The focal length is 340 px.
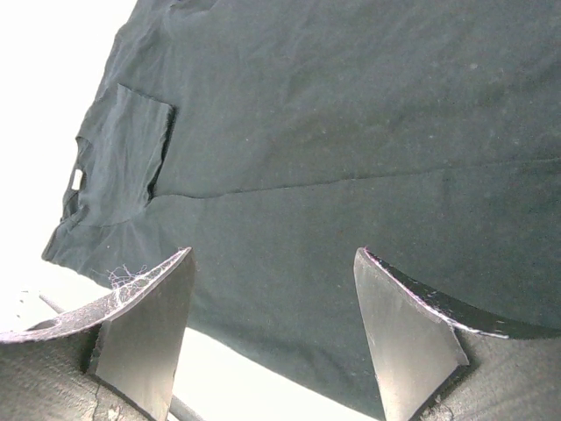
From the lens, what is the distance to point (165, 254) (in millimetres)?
361

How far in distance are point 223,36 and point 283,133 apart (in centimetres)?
15.7

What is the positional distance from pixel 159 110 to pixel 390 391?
1.324 ft

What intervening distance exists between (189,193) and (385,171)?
0.21 metres

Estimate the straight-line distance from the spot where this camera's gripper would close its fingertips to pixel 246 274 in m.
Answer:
0.14

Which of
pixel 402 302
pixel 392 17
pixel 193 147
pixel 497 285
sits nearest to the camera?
pixel 402 302

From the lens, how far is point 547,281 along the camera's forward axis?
15.3 cm

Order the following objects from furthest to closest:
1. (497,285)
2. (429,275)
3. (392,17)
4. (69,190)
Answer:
(69,190) → (392,17) → (429,275) → (497,285)

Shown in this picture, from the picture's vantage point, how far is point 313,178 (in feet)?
0.82

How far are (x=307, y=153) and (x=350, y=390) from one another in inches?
6.36

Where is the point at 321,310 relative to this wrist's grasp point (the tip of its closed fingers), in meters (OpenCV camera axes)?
(0.030, 0.045, 0.079)

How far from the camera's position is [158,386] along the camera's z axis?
10.4 cm

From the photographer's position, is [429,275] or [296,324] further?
[296,324]

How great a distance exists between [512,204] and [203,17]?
1.205 feet

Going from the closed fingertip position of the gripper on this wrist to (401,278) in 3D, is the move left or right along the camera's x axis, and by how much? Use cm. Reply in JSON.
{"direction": "right", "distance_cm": 4.1}

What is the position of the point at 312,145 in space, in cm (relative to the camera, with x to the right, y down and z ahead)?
(2.5, -4.9, 25.4)

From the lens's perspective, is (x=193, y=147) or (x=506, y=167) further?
(x=193, y=147)

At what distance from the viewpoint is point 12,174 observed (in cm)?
66.2

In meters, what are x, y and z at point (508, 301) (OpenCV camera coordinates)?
(0.109, 0.043, 0.161)

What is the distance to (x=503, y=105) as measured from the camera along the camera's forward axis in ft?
0.57

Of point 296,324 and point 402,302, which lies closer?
point 402,302

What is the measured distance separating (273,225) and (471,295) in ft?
0.47

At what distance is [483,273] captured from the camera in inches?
6.69

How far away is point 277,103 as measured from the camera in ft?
0.94

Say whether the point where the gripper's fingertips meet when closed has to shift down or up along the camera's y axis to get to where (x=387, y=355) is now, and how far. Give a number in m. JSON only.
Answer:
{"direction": "down", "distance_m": 0.025}

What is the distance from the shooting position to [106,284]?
44.3 centimetres

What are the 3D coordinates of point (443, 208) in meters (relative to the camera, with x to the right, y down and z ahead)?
(0.090, -0.002, 0.187)
